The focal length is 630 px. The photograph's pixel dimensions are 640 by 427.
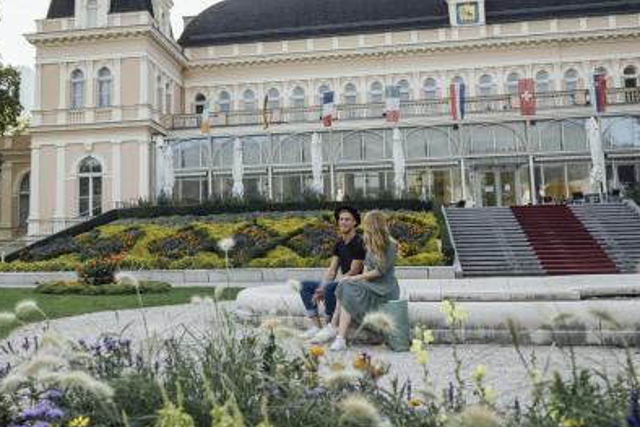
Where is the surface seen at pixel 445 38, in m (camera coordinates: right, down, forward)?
(7.72, -10.86, 39.40)

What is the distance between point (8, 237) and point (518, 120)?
29.1m

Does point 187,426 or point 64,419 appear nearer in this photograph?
point 187,426

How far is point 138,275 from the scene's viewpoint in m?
19.7

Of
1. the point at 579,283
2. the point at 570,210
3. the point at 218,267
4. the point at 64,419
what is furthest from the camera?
the point at 570,210

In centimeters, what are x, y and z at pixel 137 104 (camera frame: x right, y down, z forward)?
(-1011, -601, 3388)

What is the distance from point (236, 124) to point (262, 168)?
3418 millimetres

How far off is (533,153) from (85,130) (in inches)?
941

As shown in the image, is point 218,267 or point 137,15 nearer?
point 218,267

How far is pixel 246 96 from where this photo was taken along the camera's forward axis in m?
40.9

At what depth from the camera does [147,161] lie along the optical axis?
111 feet

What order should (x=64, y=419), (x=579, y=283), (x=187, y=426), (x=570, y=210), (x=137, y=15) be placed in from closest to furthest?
(x=187, y=426)
(x=64, y=419)
(x=579, y=283)
(x=570, y=210)
(x=137, y=15)

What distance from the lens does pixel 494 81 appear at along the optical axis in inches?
1546

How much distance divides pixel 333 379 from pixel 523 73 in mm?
39456

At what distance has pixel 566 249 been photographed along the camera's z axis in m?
20.6

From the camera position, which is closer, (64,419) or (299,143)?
(64,419)

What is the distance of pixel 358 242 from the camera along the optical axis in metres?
7.79

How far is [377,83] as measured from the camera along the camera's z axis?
131ft

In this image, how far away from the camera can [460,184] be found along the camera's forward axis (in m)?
34.8

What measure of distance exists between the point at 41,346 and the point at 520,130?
33.2m

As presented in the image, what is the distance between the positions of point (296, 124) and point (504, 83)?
13.4 m

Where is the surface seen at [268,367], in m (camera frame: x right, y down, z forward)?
(-0.33, 0.98, 4.05)

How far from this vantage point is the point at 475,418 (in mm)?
2192
